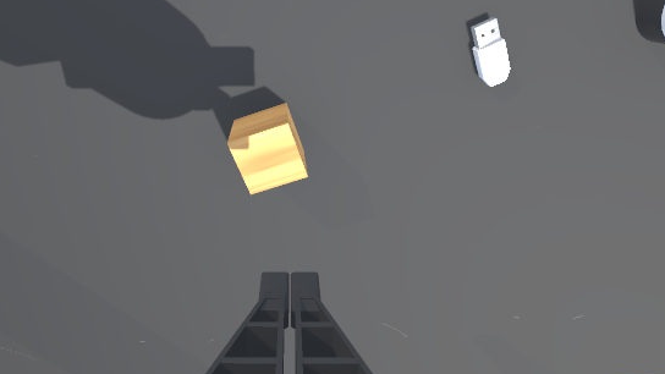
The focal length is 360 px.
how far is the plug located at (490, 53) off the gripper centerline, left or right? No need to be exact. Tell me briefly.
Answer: Close to 4 inches right.
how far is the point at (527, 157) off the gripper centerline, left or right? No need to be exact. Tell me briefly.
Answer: Close to 6 inches right.
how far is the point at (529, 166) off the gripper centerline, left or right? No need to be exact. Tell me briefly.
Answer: Close to 6 inches right.
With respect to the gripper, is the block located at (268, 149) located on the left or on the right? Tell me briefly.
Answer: That's left.
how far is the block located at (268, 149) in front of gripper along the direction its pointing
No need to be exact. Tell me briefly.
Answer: 3 inches forward.
